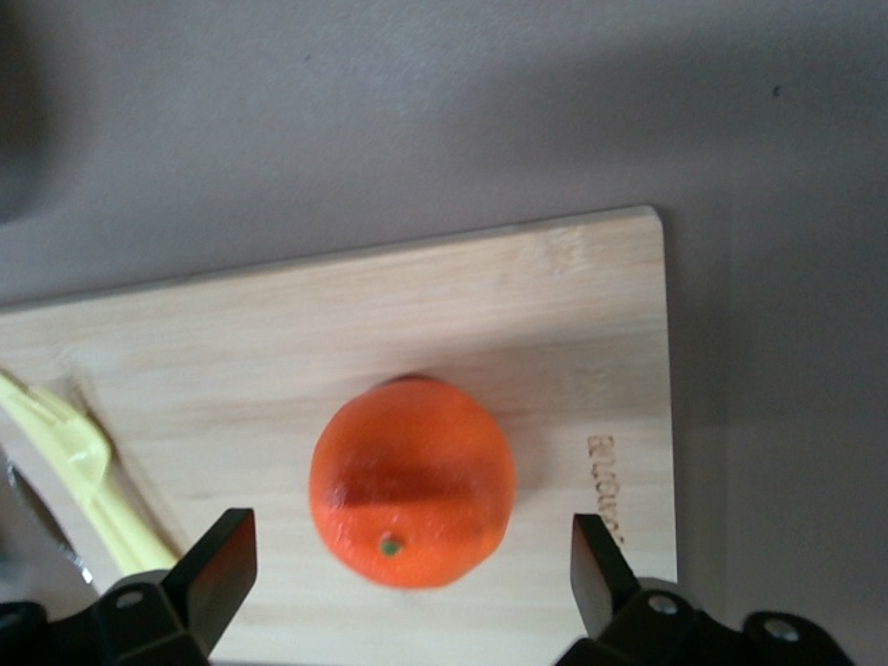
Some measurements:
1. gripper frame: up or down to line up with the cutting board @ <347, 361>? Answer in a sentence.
Move the gripper up.
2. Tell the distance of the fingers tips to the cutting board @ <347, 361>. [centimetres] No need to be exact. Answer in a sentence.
It's 8 centimetres.
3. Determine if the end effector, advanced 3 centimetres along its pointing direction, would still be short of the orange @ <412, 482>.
No
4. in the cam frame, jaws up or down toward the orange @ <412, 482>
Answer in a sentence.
Camera frame says up.
